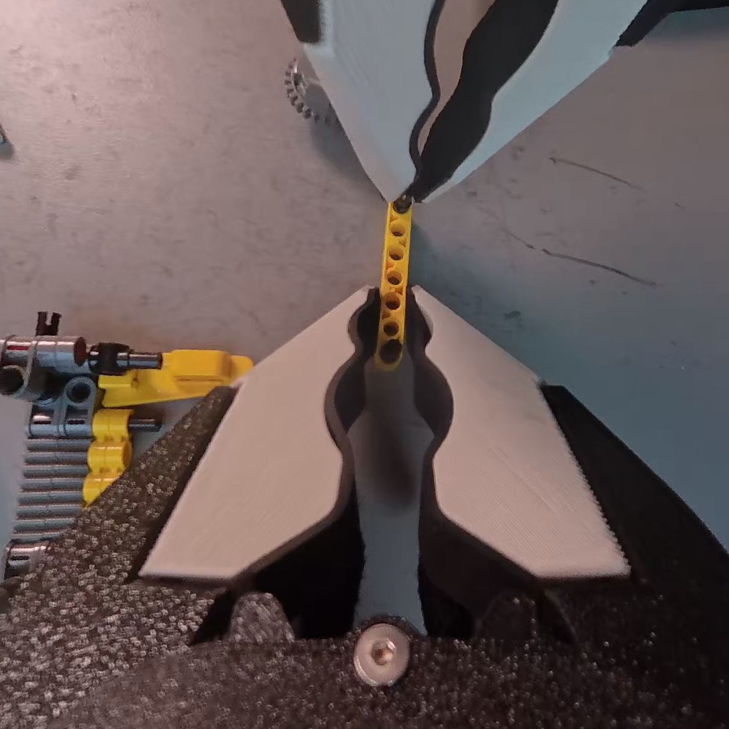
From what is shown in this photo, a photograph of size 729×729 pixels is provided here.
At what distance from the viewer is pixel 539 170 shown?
0.557 feet

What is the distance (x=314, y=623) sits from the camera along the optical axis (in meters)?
0.14

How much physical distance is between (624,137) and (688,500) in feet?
0.43

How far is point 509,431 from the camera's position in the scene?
0.280ft

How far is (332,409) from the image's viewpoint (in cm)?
9.2

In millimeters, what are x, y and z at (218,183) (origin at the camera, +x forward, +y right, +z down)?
(157, -46, -58)

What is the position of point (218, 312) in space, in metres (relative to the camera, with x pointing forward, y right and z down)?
(0.149, -0.043, -0.016)

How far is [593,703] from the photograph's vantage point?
0.159 ft

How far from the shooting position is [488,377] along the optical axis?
0.321 feet

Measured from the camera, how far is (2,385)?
0.370 feet

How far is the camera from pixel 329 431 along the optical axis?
0.286ft

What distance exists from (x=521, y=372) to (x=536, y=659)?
5.7 centimetres

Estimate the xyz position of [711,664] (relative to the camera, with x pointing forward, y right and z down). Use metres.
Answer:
(0.054, 0.039, 0.034)

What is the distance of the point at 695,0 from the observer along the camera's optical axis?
7.35 inches

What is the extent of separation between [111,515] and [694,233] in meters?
0.20
